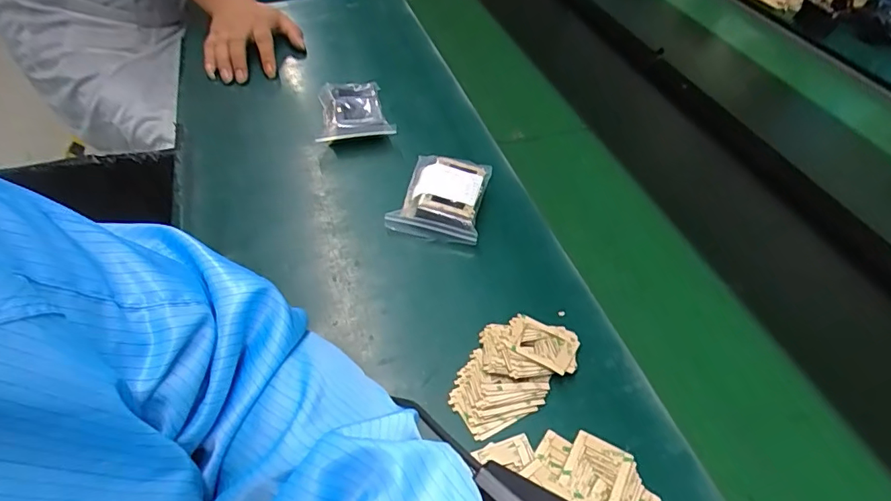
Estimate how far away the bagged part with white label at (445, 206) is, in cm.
52.1
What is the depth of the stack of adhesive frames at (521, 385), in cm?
40.0
